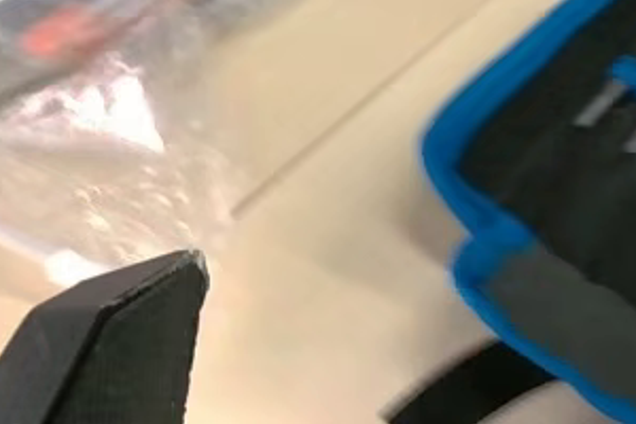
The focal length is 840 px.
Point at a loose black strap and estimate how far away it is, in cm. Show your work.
Pixel: (461, 399)
Edges: (446, 365), (482, 420)
Apparent span = sqrt((482 - 446)^2 + (420 - 365)^2) = 66 px
True span ≈ 1.4 cm
Depth = focal length * true span / apparent span = 840 * 1.4 / 66 = 17.8 cm
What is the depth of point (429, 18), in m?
0.318
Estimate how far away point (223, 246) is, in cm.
22.3
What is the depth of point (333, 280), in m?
0.214
